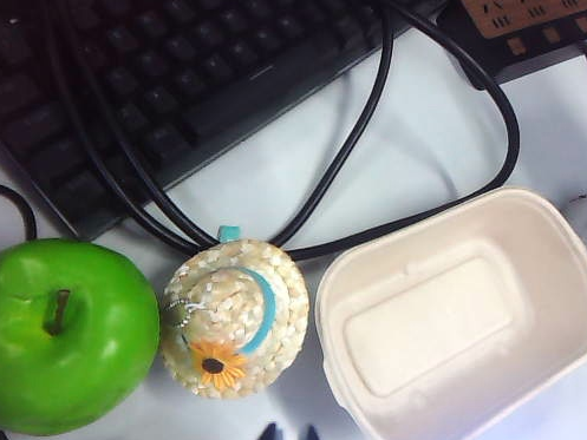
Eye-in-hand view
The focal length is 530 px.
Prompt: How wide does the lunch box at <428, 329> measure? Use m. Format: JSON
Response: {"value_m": 0.113}

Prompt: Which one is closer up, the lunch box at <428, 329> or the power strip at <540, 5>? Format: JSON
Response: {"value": "lunch box"}

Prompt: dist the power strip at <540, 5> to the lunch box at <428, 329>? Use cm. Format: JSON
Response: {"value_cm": 28.5}

